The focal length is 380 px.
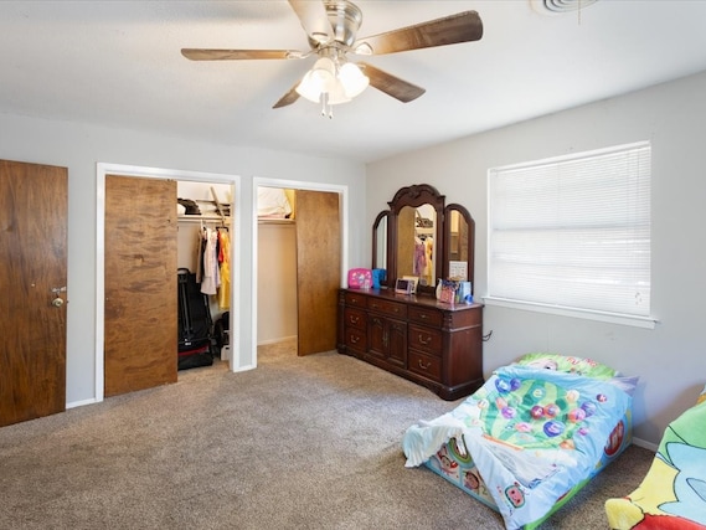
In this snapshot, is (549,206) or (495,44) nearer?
(495,44)

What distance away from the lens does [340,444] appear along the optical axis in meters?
2.60

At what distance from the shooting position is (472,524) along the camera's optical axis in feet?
6.20

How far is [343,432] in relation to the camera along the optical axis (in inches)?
109

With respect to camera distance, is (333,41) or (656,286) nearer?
(333,41)

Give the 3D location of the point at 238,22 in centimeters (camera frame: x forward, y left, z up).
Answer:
(175, 54, 114)

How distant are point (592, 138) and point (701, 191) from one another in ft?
2.51

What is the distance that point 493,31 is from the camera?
1.87 metres

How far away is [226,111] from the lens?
114 inches

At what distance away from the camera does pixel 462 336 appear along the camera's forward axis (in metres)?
3.45

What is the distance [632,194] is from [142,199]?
13.2 ft

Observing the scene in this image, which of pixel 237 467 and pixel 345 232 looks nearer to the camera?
pixel 237 467

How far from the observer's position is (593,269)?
2964 millimetres

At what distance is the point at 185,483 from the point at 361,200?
12.0ft

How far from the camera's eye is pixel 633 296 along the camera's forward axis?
2751 millimetres

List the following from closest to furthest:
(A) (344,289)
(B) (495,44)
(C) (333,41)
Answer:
1. (C) (333,41)
2. (B) (495,44)
3. (A) (344,289)

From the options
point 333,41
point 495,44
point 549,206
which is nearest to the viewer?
point 333,41

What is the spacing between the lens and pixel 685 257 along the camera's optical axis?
248cm

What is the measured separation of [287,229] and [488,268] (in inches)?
110

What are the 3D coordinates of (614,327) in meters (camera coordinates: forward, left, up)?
(2.79, -1.88, -0.45)

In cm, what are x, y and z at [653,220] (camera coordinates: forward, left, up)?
(262, -201, 30)

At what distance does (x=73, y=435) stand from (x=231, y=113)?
8.76 feet

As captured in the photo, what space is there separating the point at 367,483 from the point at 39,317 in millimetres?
2777
